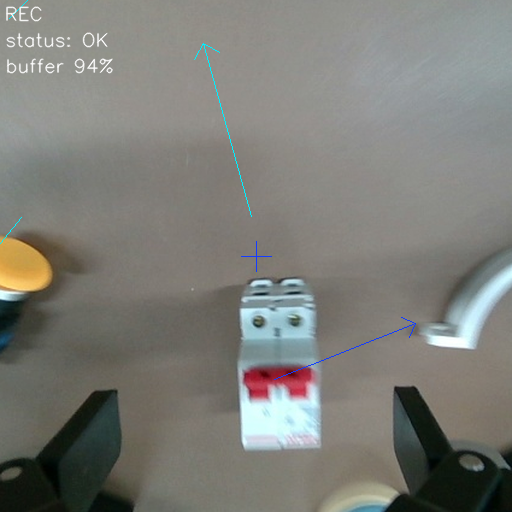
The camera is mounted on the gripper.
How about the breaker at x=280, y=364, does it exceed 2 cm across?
yes
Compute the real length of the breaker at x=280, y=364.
Approximately 8.6 cm.
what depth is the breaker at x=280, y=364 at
Close to 20.7 cm.
